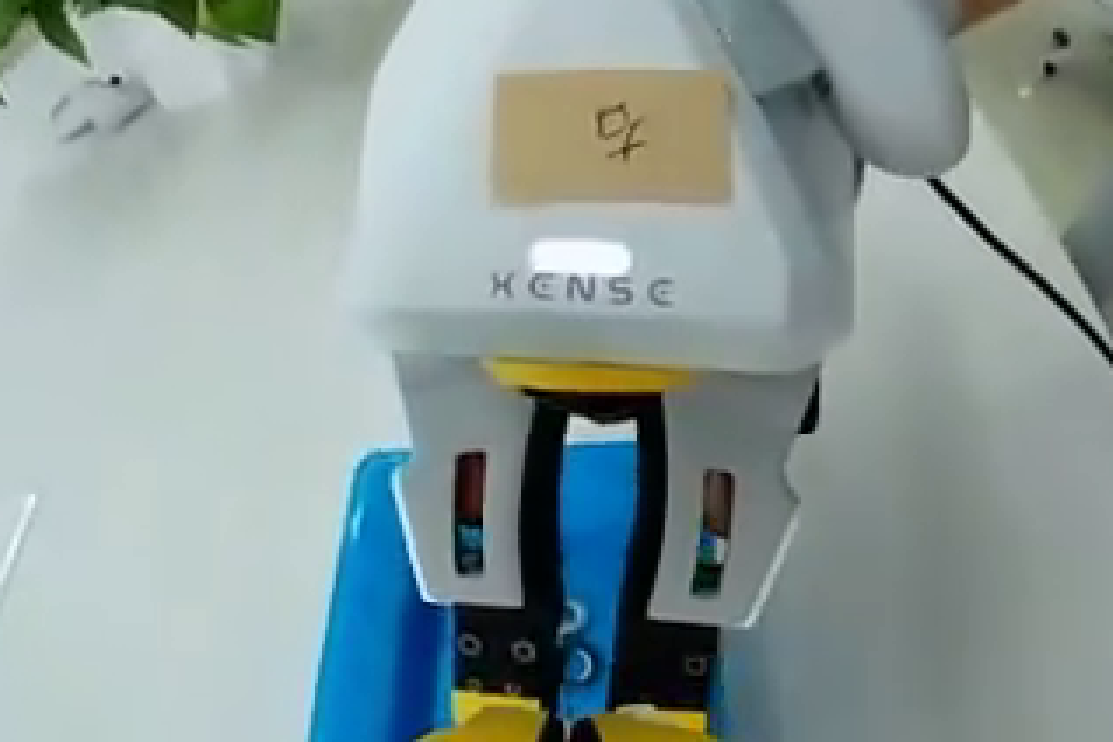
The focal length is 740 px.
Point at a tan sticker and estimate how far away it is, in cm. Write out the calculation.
Pixel: (586, 134)
Endpoints: (495, 138), (729, 138)
Size in the image = 729 - 495 = 234 px
Real size ≈ 2.5 cm
Depth = focal length × real size / size in the image = 740 × 2.5 / 234 = 7.9 cm
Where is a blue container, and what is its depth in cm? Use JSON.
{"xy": [390, 642], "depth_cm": 24.7}
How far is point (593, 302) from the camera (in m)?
0.075
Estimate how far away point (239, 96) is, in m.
0.563
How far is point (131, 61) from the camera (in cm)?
53.3
